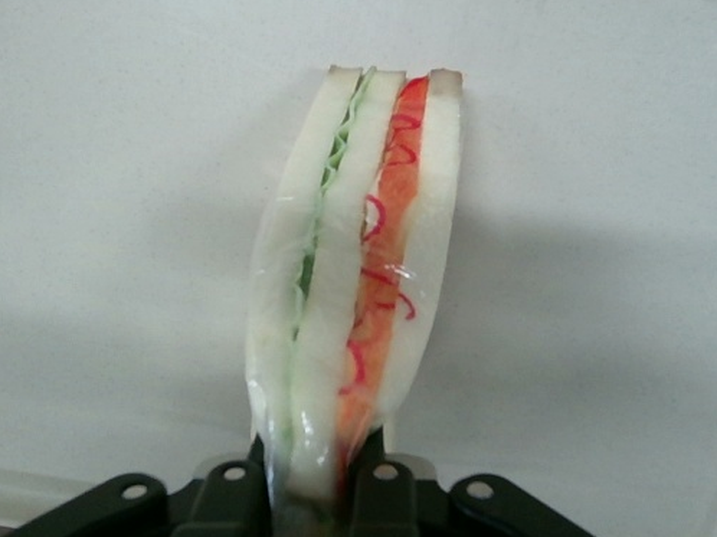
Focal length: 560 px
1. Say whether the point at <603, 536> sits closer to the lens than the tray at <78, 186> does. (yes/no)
No.
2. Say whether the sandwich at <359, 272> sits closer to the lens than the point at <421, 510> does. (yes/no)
No.
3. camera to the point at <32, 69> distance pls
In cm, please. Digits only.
19.9
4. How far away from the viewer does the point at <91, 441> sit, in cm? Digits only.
24.1
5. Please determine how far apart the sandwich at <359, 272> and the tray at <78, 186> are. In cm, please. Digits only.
13.2
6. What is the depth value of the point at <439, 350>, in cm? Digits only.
22.6
